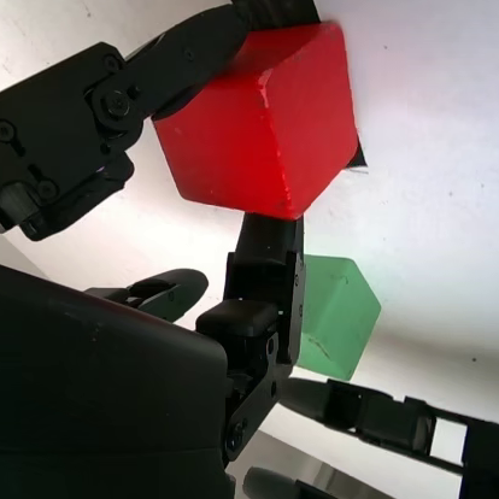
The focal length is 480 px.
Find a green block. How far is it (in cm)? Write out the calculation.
Position in the image: (340, 301)
Opposite edges: (335, 377), (344, 258)
Size in the image = sqrt((344 - 335)^2 + (377 - 258)^2) = 119 px
Physical size: about 6.5 cm
Depth = focal length * physical size / size in the image = 480 * 6.5 / 119 = 26.2 cm
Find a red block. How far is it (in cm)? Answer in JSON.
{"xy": [265, 136], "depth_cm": 12.5}
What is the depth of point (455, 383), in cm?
30.0
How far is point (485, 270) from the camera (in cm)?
20.2
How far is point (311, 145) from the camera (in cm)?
14.0
